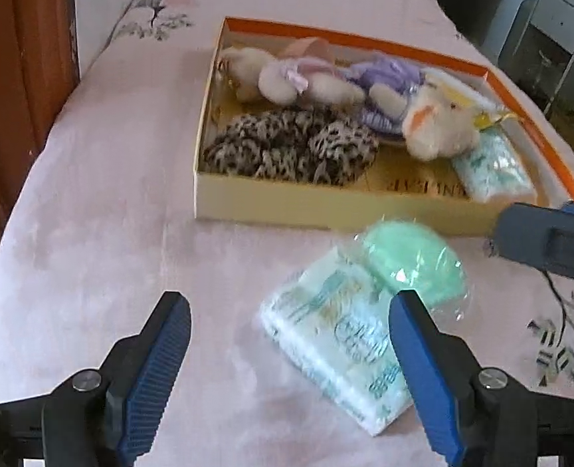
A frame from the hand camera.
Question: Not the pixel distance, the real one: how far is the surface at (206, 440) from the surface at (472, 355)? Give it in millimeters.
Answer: about 112 millimeters

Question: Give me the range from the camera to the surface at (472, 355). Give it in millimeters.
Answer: about 87 millimeters

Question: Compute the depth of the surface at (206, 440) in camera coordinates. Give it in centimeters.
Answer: about 14.9 centimeters

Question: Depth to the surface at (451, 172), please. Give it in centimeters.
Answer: about 29.7 centimeters

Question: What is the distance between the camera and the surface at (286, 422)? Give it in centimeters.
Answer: about 16.0 centimeters

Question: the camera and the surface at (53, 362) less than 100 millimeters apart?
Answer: no

